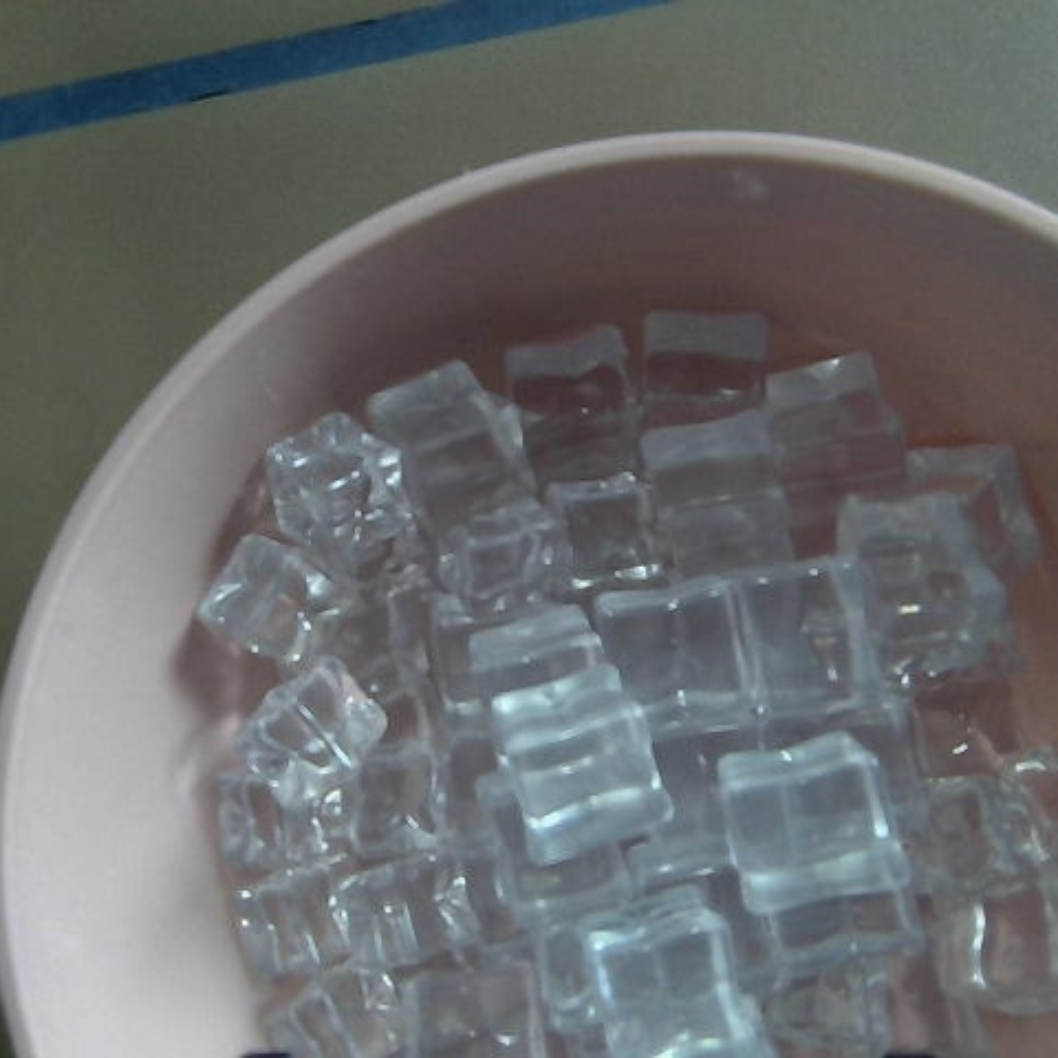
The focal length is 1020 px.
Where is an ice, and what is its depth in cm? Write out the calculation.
Position in the image: (1037, 948)
Edge pixels: (1017, 890), (1041, 1011)
Apparent size = sqrt((1041 - 1017)**2 + (1011 - 890)**2) = 123 px
Physical size ~ 2.3 cm
Depth = focal length * physical size / apparent size = 1020 * 2.3 / 123 = 19.1 cm
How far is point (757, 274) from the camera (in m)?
0.172
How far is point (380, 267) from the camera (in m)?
0.147
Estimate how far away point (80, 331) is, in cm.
23.9
